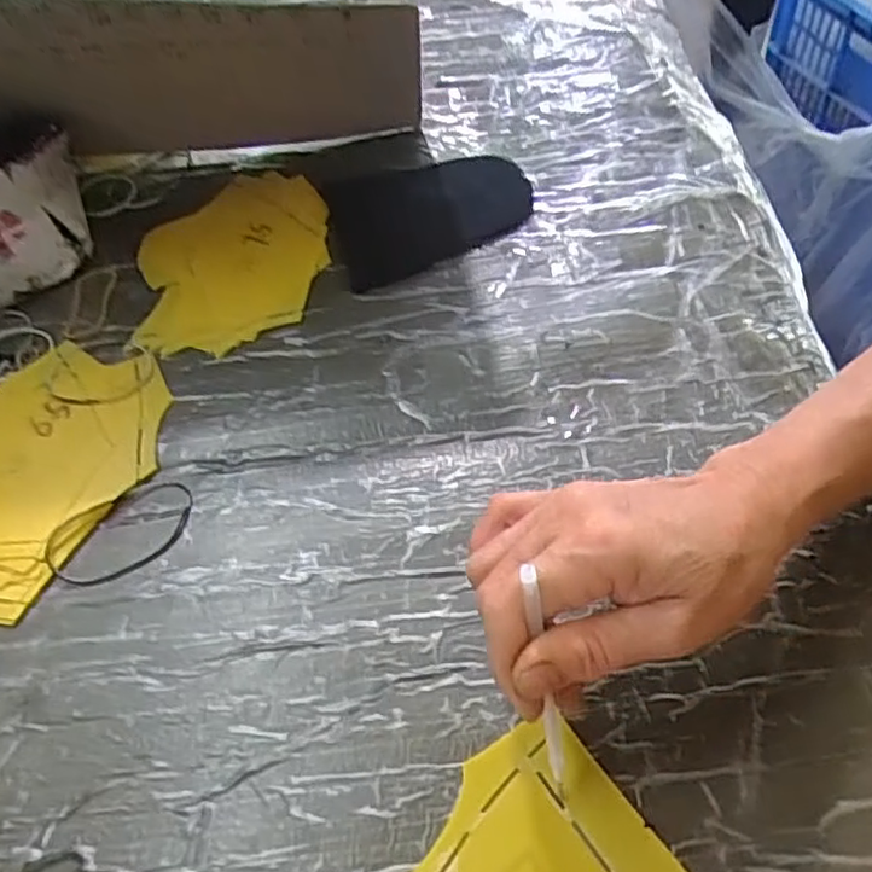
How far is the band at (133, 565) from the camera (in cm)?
39.5
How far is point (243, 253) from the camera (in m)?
0.499
